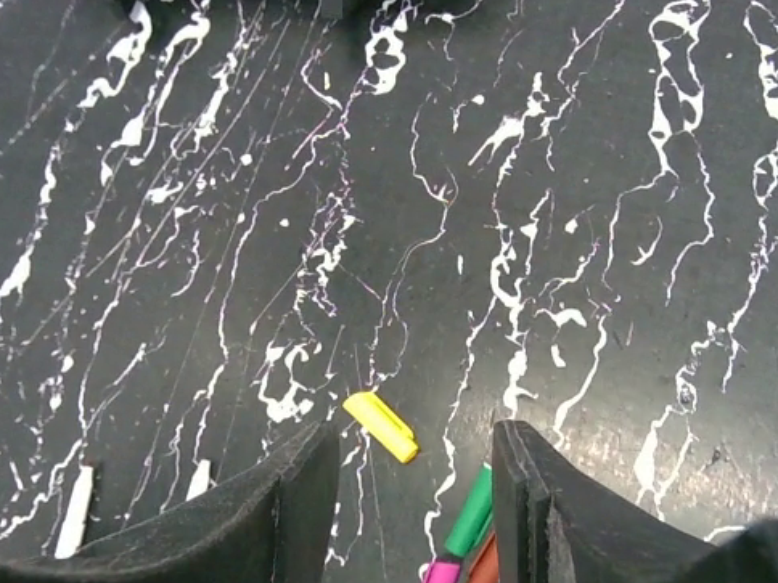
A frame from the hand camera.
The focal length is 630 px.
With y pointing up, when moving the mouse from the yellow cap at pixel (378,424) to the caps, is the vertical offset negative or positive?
Negative.
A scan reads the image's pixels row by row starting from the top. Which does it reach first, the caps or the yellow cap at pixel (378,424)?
The yellow cap.
